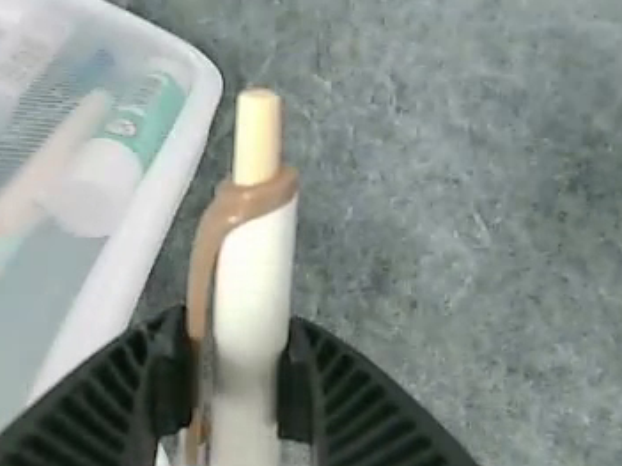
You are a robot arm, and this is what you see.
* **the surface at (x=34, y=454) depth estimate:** 95 millimeters
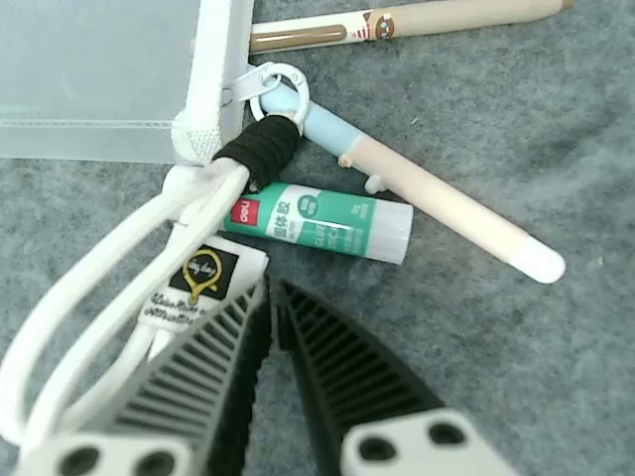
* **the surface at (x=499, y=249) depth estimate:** 155 millimeters
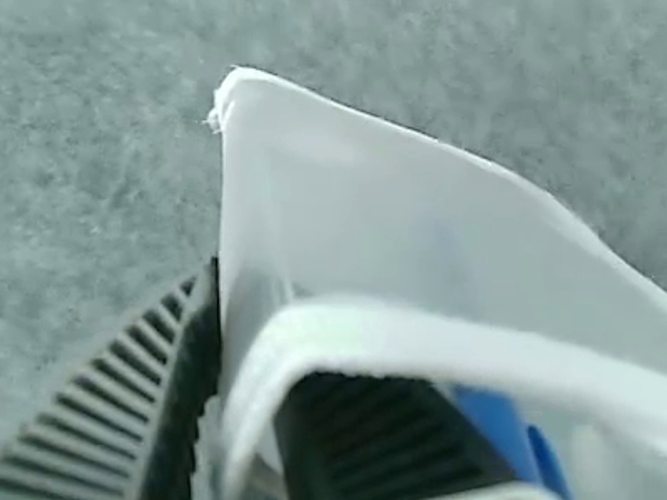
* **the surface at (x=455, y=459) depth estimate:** 89 millimeters
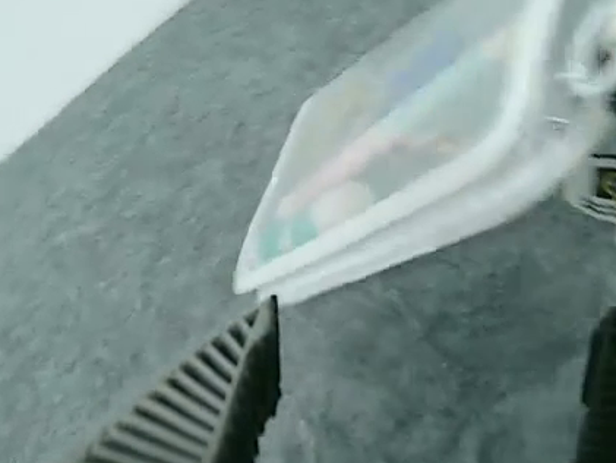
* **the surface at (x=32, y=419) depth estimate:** 374 millimeters
